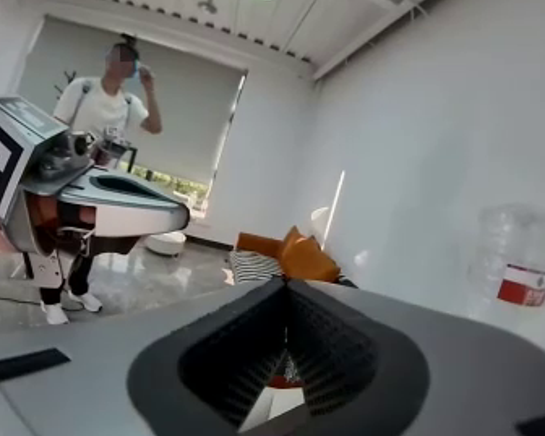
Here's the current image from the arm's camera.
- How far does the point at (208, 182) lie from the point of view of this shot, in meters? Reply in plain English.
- That's 3.3 m.
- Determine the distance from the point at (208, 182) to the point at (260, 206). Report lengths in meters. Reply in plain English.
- 0.8 m or so.
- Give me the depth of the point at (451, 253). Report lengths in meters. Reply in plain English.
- I'd say 1.0 m.
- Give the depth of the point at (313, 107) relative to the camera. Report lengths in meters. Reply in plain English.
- Somewhere near 3.1 m.
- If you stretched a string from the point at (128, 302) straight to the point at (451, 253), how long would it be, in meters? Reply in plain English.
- Around 2.0 m, point to point.
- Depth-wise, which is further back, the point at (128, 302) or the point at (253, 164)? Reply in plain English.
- The point at (253, 164) is farther.
